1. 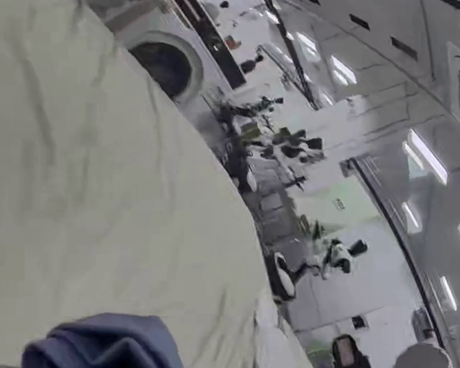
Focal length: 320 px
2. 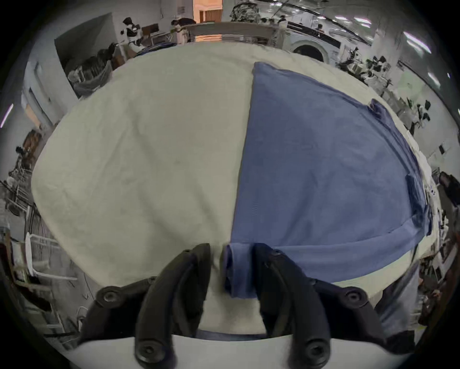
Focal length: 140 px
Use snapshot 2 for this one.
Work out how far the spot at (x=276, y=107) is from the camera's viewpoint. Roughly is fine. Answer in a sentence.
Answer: The photo places the spot at (x=276, y=107) at a depth of 0.2 m.
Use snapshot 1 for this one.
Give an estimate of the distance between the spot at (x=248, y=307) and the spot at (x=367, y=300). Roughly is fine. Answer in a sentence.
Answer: The direct distance between the spot at (x=248, y=307) and the spot at (x=367, y=300) works out to 4.5 m.
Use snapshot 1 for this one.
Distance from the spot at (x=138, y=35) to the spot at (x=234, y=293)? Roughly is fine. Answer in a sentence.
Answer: The distance of the spot at (x=234, y=293) from the spot at (x=138, y=35) is about 1.2 m.
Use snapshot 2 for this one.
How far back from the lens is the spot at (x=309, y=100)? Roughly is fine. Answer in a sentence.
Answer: Along the camera's viewing axis, the spot at (x=309, y=100) is 0.2 m out.
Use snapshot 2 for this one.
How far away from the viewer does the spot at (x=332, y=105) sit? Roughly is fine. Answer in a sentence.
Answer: From the lens, the spot at (x=332, y=105) is about 0.2 m away.
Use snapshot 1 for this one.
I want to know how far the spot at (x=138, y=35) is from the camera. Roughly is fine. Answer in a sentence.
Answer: The distance from the camera to the spot at (x=138, y=35) is 1.4 m.
